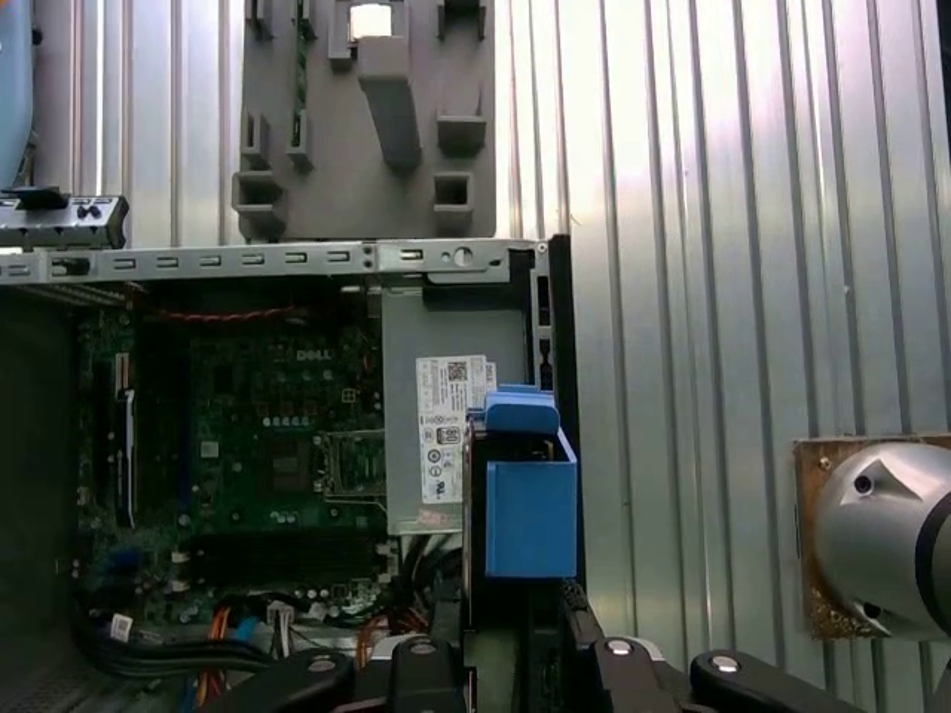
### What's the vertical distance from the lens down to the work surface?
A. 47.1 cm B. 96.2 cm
A

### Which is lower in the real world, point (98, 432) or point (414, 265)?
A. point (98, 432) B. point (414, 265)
A

